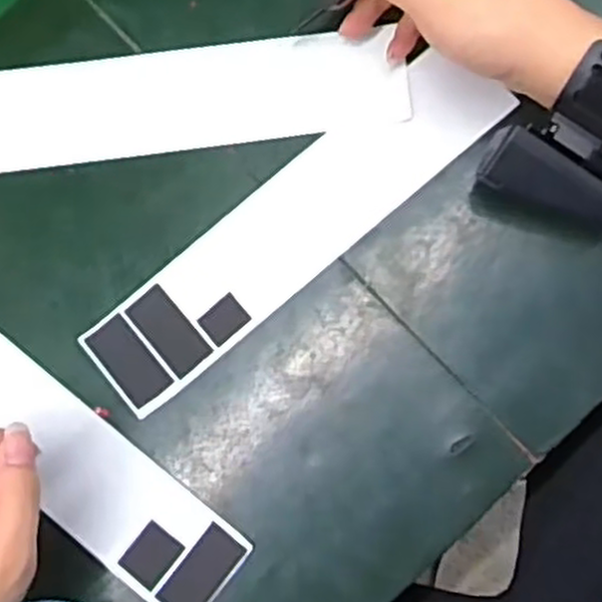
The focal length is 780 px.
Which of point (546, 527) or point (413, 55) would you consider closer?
point (413, 55)

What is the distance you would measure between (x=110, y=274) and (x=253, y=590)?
0.188 metres

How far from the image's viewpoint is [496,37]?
35.2 centimetres

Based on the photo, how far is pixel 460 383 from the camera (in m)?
0.411

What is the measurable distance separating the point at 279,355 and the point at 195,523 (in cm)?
9.9

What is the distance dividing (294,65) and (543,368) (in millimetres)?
218

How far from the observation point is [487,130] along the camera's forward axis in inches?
16.41

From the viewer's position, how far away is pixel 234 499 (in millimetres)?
417

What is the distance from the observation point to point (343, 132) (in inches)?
17.02

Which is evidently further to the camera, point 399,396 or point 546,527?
point 546,527

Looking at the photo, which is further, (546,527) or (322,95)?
(546,527)

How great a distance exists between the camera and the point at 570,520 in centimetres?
57.7

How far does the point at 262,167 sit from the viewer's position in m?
0.440

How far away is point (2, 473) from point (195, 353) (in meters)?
0.115

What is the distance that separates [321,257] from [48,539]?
8.18 inches

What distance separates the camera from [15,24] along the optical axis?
0.466m

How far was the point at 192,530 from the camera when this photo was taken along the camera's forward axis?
16.45 inches

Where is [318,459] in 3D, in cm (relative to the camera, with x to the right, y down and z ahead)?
(1.0, 8.5, 41.6)

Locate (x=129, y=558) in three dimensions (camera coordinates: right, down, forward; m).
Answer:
(-0.090, 0.136, 0.420)

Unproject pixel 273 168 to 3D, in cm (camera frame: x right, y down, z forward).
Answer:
(-1.4, -7.3, 43.9)

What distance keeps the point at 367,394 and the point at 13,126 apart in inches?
9.82
